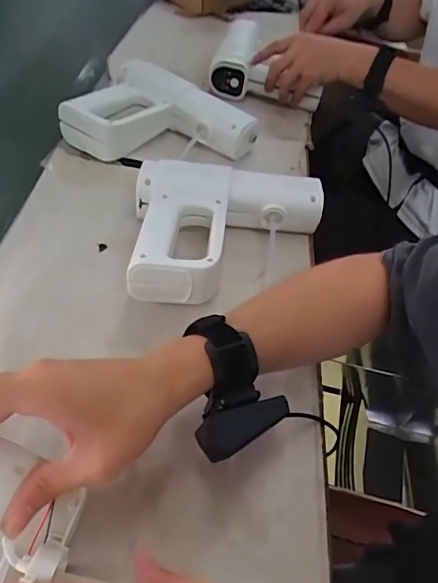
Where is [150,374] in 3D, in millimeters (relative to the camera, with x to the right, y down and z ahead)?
(-45, 54, 303)

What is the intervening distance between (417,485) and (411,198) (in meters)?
0.586

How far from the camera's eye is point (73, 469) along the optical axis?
275mm

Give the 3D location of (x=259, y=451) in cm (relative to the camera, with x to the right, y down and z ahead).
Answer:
(3.3, 12.9, 37.6)

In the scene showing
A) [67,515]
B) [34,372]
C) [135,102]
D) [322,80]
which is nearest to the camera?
[34,372]

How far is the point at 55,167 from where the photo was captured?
57.6cm

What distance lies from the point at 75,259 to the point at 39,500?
0.286 meters

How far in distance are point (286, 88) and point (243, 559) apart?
0.633 metres

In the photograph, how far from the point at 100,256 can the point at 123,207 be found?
0.258 ft

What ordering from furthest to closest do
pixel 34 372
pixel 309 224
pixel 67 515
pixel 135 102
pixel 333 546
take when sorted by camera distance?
pixel 333 546
pixel 135 102
pixel 309 224
pixel 67 515
pixel 34 372

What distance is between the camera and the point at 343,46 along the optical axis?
0.644 m

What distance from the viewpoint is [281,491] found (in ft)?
1.166

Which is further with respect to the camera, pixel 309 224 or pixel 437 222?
pixel 437 222

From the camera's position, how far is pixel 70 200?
0.558m

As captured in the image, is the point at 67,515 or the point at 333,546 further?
the point at 333,546

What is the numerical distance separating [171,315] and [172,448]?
0.447ft

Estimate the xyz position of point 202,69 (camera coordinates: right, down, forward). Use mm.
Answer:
(-26, -345, 721)

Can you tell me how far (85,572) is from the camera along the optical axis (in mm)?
310

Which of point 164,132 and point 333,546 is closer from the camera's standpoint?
point 164,132

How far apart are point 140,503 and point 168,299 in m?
0.190

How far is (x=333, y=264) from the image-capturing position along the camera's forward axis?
406 mm

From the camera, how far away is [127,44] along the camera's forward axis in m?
0.776

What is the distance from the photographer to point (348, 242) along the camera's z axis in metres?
0.929
